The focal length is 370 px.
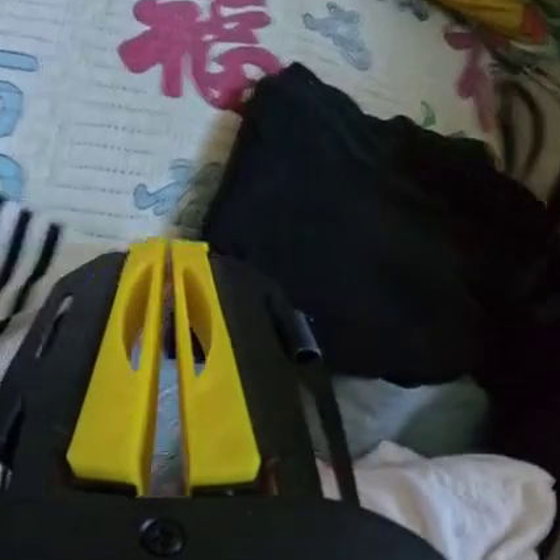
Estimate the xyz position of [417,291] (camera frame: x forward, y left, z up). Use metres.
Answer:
(0.245, -0.092, -0.008)

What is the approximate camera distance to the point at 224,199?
0.208 m

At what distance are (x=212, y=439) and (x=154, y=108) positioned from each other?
208 millimetres

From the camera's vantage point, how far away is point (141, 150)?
203mm

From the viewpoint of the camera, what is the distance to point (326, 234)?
9.21 inches

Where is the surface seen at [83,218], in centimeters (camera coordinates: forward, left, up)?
(18.7, 11.1, 3.5)

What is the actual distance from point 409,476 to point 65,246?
0.221 meters

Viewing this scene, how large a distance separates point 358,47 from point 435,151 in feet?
0.377

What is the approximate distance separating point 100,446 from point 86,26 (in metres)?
0.250

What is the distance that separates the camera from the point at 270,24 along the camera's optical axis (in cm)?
25.2

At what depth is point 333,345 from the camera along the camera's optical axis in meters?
0.218

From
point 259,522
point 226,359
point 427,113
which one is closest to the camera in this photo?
point 259,522

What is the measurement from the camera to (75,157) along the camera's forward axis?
0.601 ft

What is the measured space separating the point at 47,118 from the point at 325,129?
183 millimetres

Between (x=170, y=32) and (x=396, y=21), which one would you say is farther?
(x=396, y=21)

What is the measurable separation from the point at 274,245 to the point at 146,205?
80 millimetres

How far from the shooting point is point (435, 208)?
28.0 cm

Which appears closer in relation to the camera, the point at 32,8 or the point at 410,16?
the point at 32,8

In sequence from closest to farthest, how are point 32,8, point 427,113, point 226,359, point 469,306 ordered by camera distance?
point 226,359 < point 32,8 < point 469,306 < point 427,113

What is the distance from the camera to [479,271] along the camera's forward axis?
275 mm

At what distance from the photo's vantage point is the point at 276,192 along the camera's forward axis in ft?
0.729

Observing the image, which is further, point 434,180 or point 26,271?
point 434,180

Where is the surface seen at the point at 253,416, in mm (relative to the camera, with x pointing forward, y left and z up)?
(71, 4, -27)
